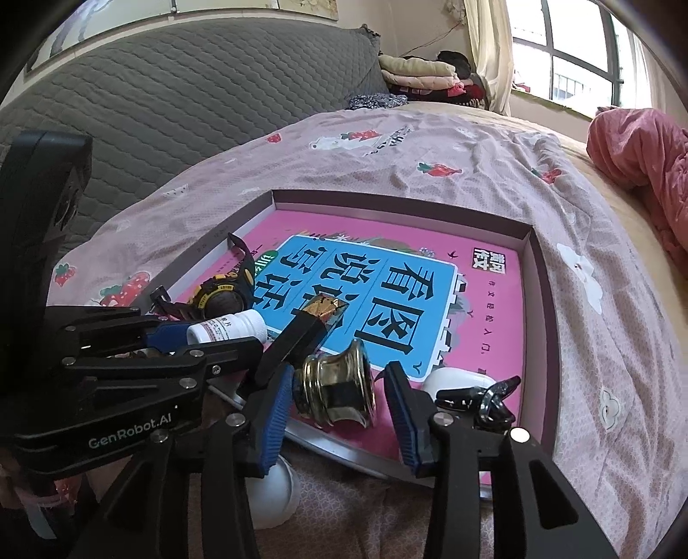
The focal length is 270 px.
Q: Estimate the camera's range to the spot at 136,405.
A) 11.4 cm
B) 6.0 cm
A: B)
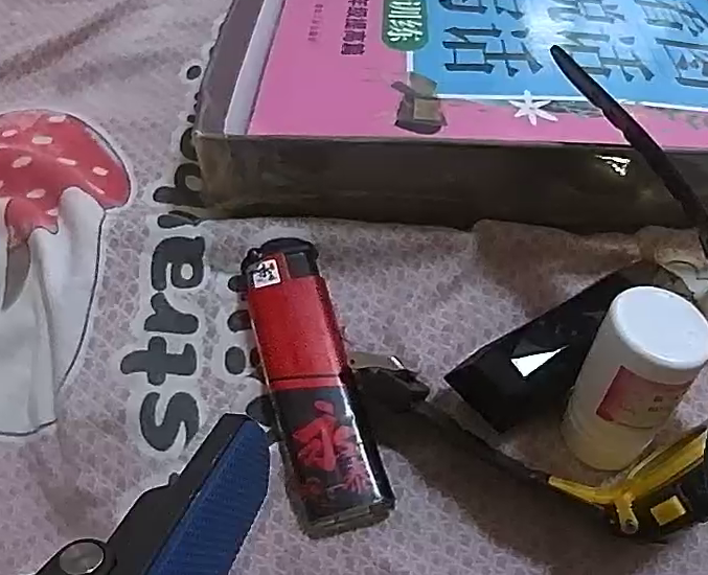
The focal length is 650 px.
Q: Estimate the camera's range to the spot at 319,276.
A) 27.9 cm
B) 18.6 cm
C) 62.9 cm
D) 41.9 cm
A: B)
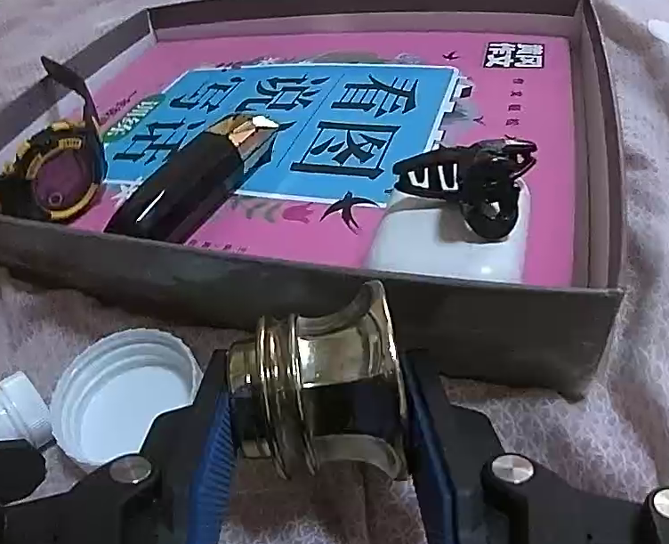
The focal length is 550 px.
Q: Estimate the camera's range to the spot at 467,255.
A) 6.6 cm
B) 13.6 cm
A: B)
